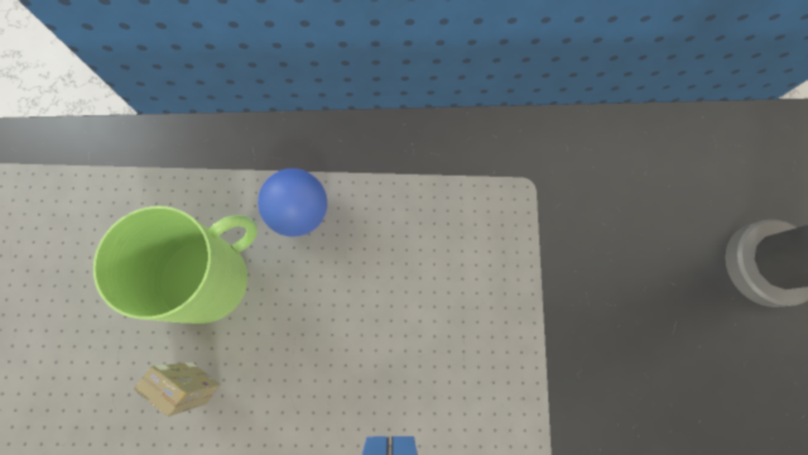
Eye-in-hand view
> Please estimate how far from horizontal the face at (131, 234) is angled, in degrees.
90
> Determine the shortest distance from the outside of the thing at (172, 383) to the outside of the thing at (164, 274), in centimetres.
3.5
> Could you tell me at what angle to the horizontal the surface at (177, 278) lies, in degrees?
0
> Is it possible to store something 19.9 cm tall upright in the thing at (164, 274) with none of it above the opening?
No.
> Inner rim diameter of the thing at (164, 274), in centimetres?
8.5
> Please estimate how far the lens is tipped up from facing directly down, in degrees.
14
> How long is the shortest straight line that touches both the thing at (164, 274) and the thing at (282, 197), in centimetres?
0.9
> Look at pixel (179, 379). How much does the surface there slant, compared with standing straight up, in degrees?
1
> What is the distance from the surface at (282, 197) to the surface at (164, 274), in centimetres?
15.2
